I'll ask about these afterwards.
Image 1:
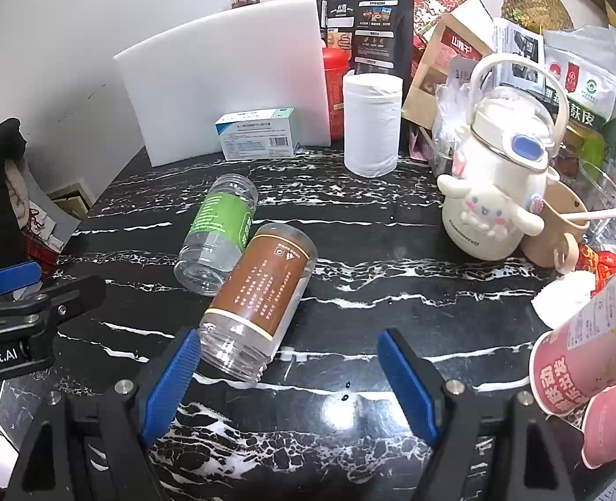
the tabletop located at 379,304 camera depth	24 cm
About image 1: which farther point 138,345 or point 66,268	Point 66,268
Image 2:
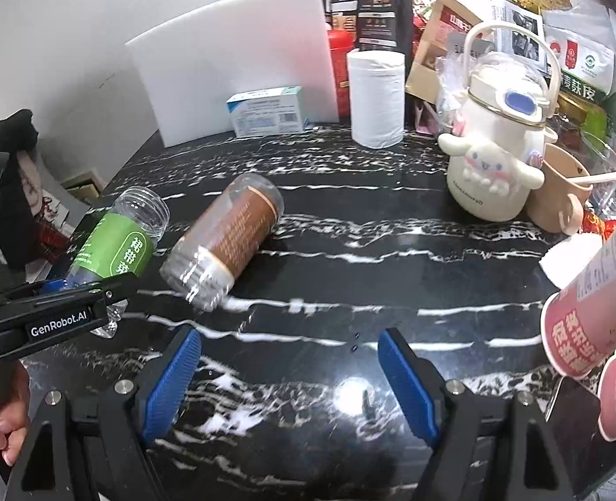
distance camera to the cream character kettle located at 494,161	18 cm
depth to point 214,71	38 cm
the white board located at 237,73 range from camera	38 cm
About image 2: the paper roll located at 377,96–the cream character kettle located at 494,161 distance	19 cm
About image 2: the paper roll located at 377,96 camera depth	31 cm
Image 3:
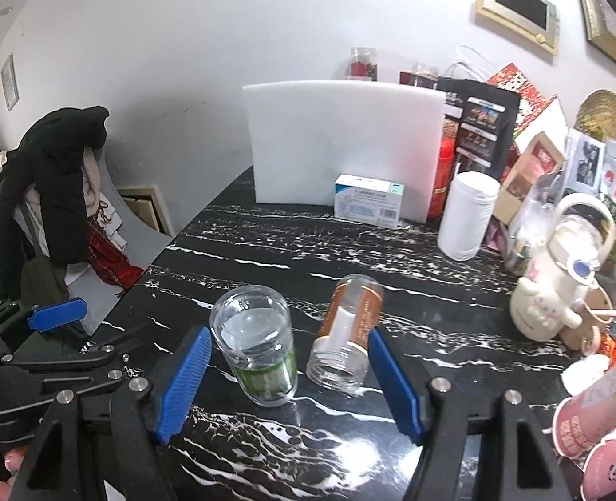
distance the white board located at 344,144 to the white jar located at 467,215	24 cm
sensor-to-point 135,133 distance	81 cm
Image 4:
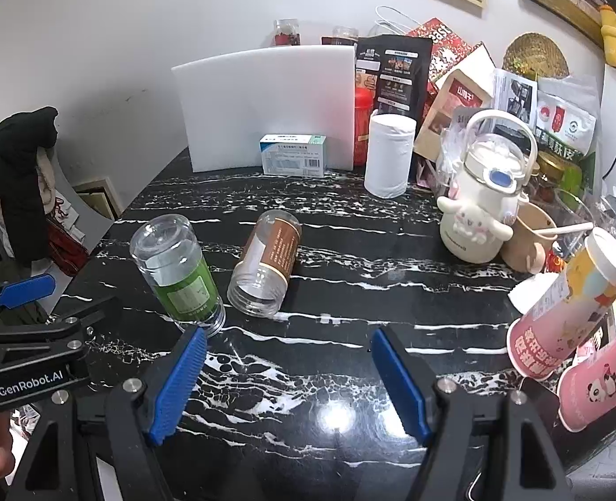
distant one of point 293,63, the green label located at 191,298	Point 293,63
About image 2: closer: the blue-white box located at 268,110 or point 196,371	Point 196,371
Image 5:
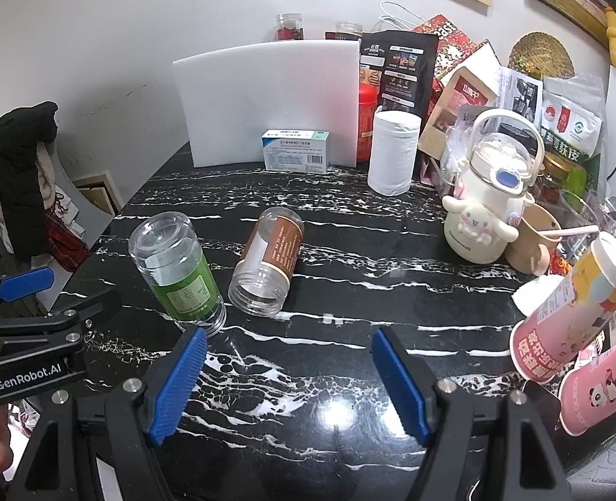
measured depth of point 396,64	42 cm
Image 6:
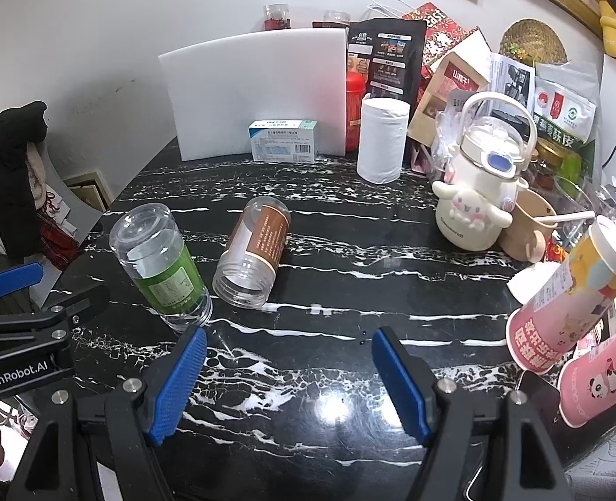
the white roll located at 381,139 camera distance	39 cm
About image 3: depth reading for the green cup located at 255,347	17 cm
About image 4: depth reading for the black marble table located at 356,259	36 cm
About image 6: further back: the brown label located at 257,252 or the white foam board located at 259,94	The white foam board
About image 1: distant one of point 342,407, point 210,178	Point 210,178
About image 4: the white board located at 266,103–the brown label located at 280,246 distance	32 cm
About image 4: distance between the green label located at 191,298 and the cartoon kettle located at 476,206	32 cm
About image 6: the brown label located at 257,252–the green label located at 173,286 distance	9 cm
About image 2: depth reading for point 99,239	17 cm
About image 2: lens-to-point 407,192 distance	30 cm
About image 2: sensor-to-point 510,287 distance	20 cm
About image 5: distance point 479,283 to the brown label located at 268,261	27 cm
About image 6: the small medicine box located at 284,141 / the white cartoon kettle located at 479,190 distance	34 cm
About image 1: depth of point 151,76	34 cm
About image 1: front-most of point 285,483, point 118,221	Point 285,483
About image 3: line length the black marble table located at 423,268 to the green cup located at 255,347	32 cm
